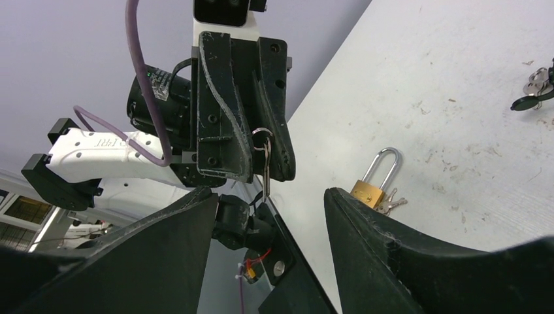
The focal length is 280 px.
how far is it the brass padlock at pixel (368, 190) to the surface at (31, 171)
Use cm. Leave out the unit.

47.6

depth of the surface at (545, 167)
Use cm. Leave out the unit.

29.6

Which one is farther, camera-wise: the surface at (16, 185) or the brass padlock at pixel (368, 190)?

surface at (16, 185)

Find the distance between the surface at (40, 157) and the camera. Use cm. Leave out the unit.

37.4

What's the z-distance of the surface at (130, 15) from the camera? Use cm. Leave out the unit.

19.0

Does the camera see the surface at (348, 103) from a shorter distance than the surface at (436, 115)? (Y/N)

N

